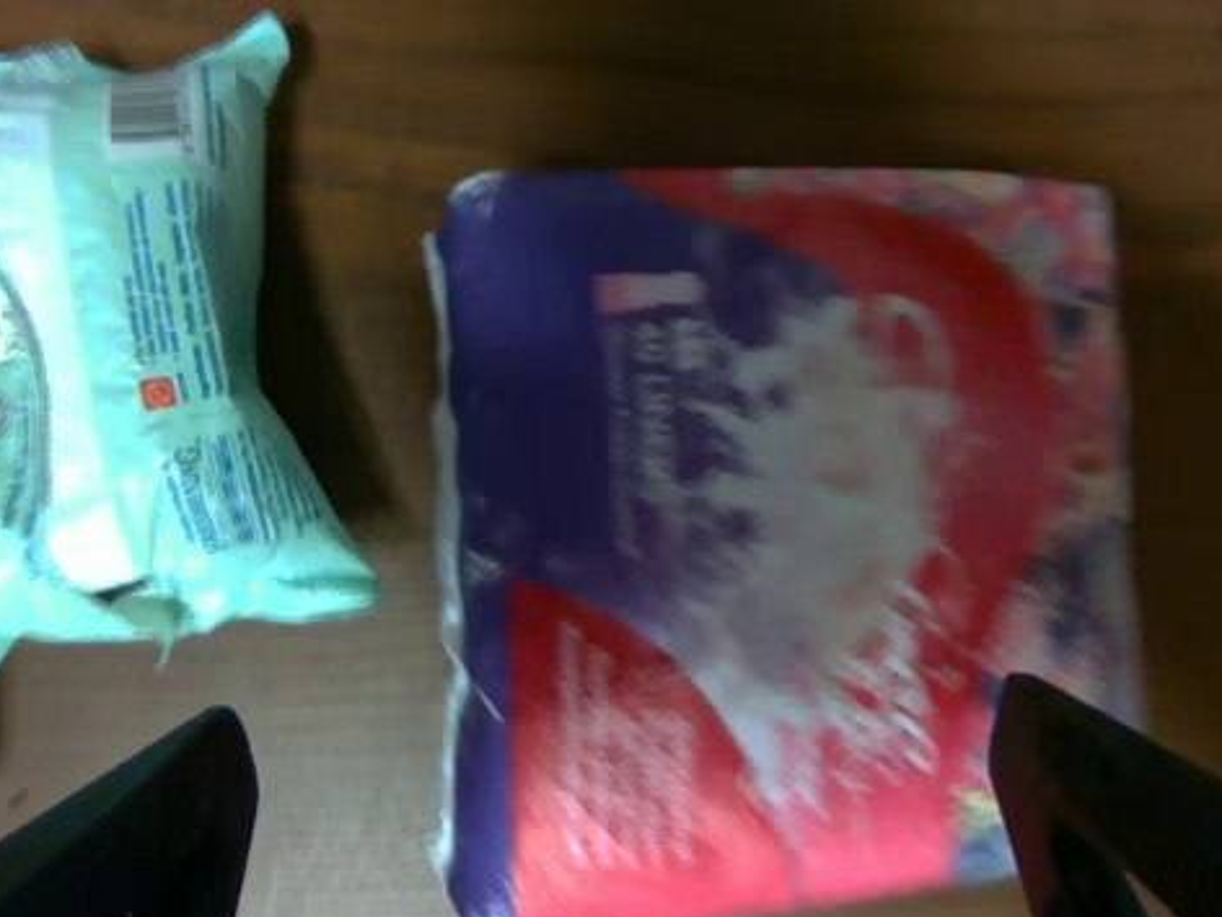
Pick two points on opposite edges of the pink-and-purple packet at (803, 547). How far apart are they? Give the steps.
Physical size ≈ 12.1 cm
Edges: (443, 553), (1124, 542)
Apparent size = sqrt((1124 - 443)^2 + (553 - 542)^2) = 681 px
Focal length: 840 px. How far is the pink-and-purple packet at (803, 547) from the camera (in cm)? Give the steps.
Depth = focal length * physical size / apparent size = 840 * 12.1 / 681 = 14.9 cm
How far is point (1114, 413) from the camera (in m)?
0.151
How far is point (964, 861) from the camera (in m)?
0.142
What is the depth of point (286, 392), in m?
0.184
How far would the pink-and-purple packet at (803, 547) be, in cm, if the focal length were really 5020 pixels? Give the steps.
Depth = focal length * physical size / apparent size = 5020 * 12.1 / 681 = 89.2 cm
